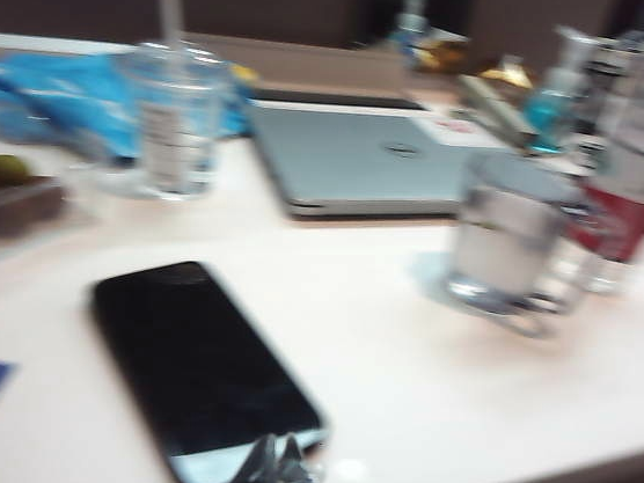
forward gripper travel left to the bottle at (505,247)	0.259 m
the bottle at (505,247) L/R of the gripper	right
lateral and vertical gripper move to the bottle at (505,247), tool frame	right by 0.130 m and down by 0.099 m
